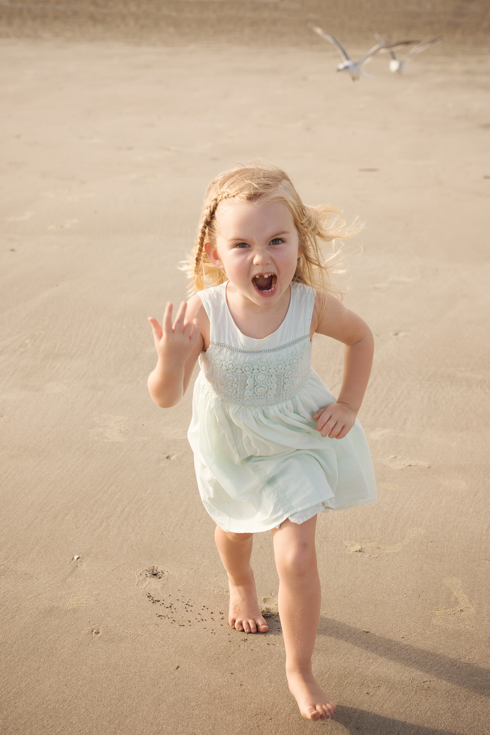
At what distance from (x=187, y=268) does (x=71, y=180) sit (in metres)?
3.77

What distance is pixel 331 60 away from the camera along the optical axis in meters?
11.7

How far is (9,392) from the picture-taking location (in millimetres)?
2986

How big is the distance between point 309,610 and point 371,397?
1.50 metres

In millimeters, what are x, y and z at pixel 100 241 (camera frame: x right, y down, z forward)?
(-939, -813, 4418)

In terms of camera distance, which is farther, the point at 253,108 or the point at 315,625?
the point at 253,108

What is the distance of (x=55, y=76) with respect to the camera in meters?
9.41

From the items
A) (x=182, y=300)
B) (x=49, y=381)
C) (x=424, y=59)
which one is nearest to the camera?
(x=49, y=381)

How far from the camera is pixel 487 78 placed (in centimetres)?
981

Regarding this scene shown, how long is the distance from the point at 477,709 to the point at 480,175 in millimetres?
4858

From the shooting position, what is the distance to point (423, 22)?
54.2 ft

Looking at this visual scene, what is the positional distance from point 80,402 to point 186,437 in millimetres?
523

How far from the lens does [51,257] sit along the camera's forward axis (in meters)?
4.18

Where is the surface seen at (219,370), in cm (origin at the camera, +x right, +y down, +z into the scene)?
(-7, 1, 179)

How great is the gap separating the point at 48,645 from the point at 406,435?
5.13ft

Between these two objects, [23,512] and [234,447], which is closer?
[234,447]

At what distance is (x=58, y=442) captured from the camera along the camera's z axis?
2.67 meters

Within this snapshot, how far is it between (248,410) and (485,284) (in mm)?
2644

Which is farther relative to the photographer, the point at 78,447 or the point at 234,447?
the point at 78,447

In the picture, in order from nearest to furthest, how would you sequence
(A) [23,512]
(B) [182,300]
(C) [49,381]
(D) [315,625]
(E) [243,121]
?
(D) [315,625], (A) [23,512], (C) [49,381], (B) [182,300], (E) [243,121]

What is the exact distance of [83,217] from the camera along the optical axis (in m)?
4.76

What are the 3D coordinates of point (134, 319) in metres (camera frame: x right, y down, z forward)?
(-0.58, -0.25, 3.56)

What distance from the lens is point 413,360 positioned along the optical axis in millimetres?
3258
